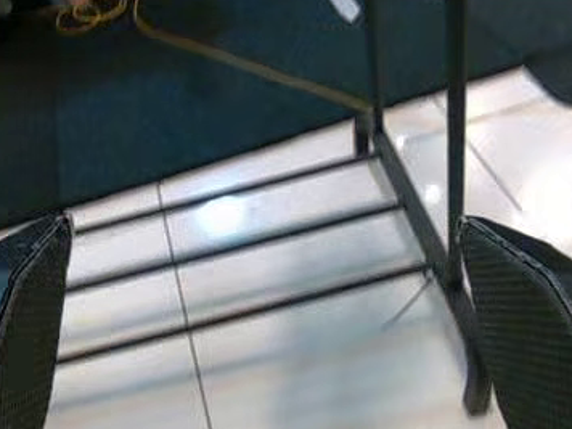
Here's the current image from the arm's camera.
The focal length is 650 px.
Checking: how far is the surface at column 0, row 294 from my camera right now? (in inches) 3.2
The surface at column 416, row 225 nearer to the lens than the surface at column 392, row 119? Reply YES or NO. YES
What's the distance from my viewpoint to the surface at column 365, row 166? (in inches) 42.3
Distance between the surface at column 365, row 166 and the surface at column 326, row 408 please
(in inches) 15.7
Say how far the surface at column 0, row 294 is from the surface at column 416, row 225. (in inches) 31.7
Roughly how much farther back than the surface at column 326, row 408 is the surface at column 161, row 196? (in inches) 10.4
